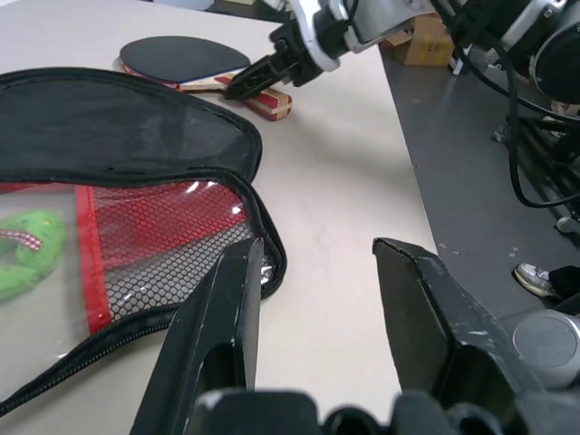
**Question:** In terms of distance from the camera, does pixel [168, 72] exceed pixel [72, 256]?
**Answer:** yes

**Question:** camera to pixel [236, 387] longer than camera to pixel [314, 232]?
**Answer:** no

**Question:** What distance separates pixel [129, 139] from the camera?
**Answer:** About 12.1 in from the camera.

**Question:** What's the length of the vector from pixel [168, 72] to pixel [314, 232]?
**Answer:** Roughly 11.0 in in a straight line.

**Question:** camera to pixel [84, 336] distance pls
**Answer:** I'd say 7.3 in.

**Question:** From this vantage point, how far off is pixel [314, 358]?
**Answer:** 7.8 in from the camera.

